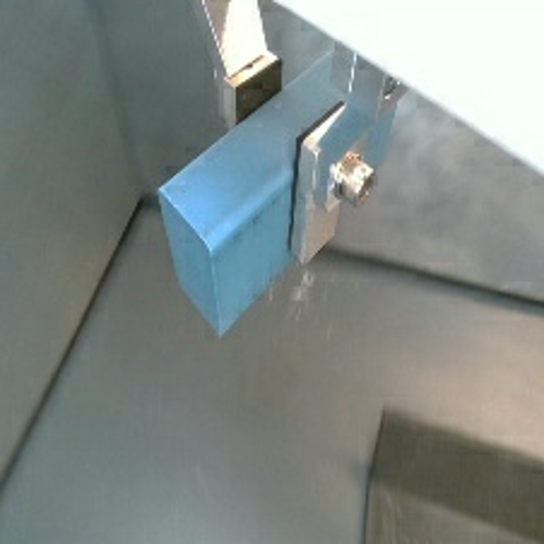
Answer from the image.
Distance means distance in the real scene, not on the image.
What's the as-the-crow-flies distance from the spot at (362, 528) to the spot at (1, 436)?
25.8cm
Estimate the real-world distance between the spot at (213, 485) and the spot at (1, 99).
28.1cm
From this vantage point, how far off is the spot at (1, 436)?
25.8cm
